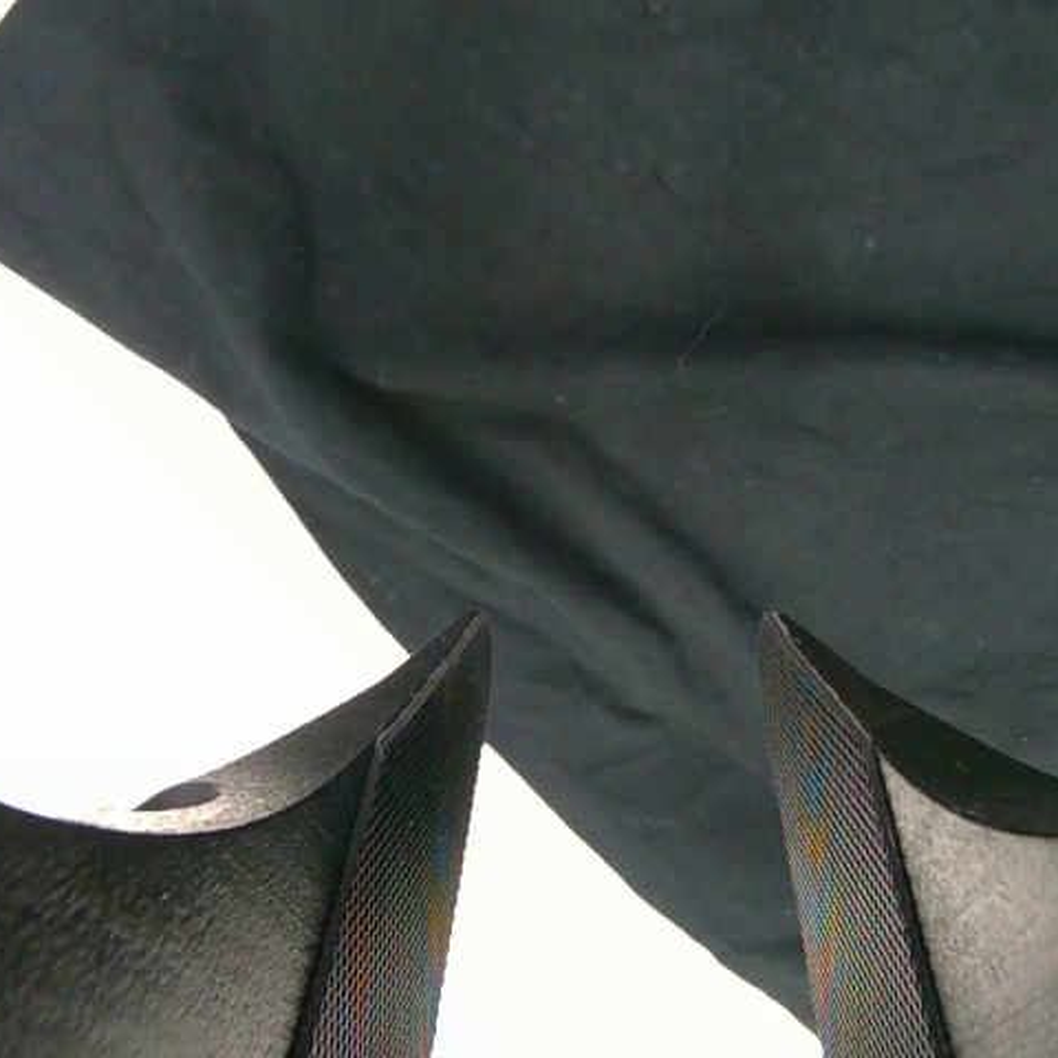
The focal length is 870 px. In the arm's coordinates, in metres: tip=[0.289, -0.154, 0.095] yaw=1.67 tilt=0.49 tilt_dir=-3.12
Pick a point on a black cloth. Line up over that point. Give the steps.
Black cloth: pixel (631, 325)
Where the gripper would land: (611, 487)
Offset right in the image: about 0.005 m
Offset up in the image: about 0.042 m
Image right, in the arm's axes = (cos(yaw), sin(yaw)) = (cos(1.67), sin(1.67)) = (-0.099, 0.995)
Image up, in the arm's axes = (-sin(yaw), cos(yaw)) = (-0.995, -0.099)
Move = offset right * image right + offset up * image up = 0.005 * (-0.099, 0.995) + 0.042 * (-0.995, -0.099) = (-0.042, 0.001) m
Target = tip + move = (0.289, -0.154) + (-0.042, 0.001) = (0.247, -0.153) m
Distance to move = sqrt((-0.042)^2 + 0.001^2) = 0.042 m
Lined up before the move (within 0.02 m)? 0.042 >= 0.02, so no
